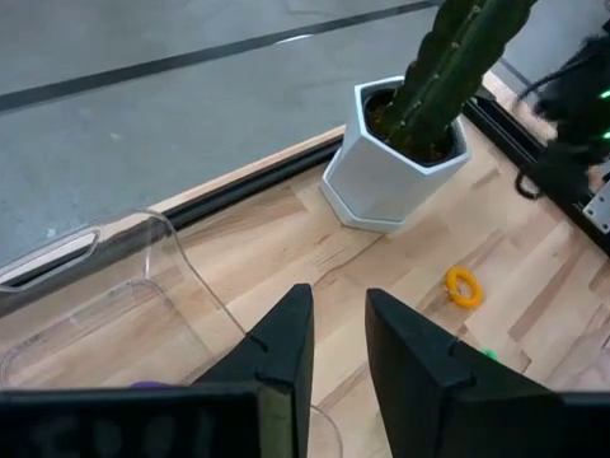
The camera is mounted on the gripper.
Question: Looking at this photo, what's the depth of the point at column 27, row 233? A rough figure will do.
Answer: Around 1.3 metres.

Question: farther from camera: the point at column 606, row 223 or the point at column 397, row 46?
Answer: The point at column 397, row 46.

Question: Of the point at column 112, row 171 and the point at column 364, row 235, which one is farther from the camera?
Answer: The point at column 112, row 171.

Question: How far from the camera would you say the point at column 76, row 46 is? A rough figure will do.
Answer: Around 1.7 metres.

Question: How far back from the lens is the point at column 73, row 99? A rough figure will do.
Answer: Around 1.6 metres.

